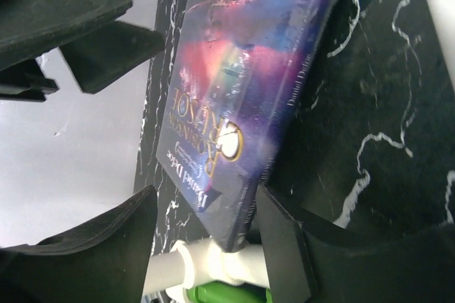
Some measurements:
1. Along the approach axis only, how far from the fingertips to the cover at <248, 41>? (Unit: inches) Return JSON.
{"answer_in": 3.2}
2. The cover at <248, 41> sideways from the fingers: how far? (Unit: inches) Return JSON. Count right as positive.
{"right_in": 1.0}
